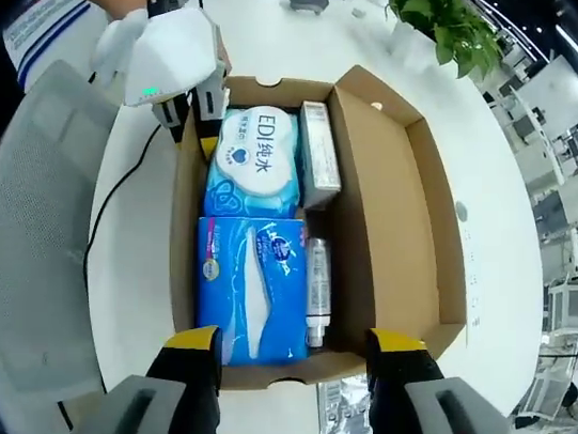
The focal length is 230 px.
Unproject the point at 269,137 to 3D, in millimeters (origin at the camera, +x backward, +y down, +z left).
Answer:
(-219, -81, 19)

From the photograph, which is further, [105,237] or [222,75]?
[105,237]

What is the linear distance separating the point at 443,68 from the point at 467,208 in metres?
0.65

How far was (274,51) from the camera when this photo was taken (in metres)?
0.36

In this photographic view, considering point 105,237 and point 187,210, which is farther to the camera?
point 105,237

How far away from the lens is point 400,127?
0.28m

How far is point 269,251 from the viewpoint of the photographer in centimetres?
18.9

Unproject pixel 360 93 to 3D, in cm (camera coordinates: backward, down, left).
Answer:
(-23.6, -15.2, -8.7)

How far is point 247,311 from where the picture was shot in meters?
0.17

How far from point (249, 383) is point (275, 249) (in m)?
0.11

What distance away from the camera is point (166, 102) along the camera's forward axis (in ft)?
0.57

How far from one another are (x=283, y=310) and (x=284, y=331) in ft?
0.06

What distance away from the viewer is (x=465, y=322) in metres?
0.19

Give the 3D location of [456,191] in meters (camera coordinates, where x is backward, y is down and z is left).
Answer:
(-0.340, -0.053, -0.318)

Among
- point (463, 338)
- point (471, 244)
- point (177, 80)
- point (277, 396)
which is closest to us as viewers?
point (177, 80)

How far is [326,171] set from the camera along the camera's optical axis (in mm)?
214

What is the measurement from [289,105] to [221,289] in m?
0.21

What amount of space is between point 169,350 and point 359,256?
157 mm

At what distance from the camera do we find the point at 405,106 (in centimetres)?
25.4

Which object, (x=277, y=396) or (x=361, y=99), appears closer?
(x=277, y=396)

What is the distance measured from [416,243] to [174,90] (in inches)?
10.24

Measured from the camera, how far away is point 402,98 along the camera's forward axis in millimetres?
242

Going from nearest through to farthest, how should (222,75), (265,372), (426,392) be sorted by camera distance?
(426,392), (265,372), (222,75)
